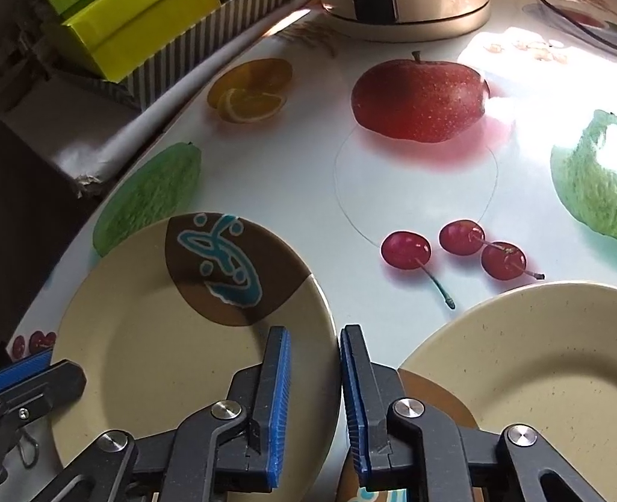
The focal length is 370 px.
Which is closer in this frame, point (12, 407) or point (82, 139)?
point (12, 407)

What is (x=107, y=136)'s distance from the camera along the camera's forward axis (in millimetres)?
282

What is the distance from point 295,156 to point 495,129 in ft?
0.36

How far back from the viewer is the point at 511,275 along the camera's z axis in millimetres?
134

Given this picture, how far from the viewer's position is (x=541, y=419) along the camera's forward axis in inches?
3.86

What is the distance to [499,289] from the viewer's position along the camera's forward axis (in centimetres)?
13.3

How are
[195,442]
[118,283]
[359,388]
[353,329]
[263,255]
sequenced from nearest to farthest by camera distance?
[195,442]
[359,388]
[353,329]
[263,255]
[118,283]

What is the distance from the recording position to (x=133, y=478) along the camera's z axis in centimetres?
6.2

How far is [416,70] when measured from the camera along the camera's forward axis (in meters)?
0.21

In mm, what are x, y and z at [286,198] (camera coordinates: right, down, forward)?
(-11, -26, 184)

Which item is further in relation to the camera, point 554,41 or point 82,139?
point 82,139

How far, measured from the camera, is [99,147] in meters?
0.28

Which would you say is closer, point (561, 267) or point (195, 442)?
point (195, 442)

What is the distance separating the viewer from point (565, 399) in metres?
0.10

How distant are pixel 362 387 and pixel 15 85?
0.80 metres

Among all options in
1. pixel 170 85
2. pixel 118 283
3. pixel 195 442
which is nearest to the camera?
pixel 195 442

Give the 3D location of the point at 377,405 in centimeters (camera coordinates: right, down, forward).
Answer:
(1.7, 3.7, 8.3)

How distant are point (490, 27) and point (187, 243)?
264 millimetres

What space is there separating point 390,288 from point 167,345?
9.9 cm

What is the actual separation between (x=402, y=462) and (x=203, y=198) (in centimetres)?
17.1

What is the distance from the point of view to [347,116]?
0.664 feet

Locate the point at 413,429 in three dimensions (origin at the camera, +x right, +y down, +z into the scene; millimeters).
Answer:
(23, 40, 73)

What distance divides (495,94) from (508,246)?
0.339 feet
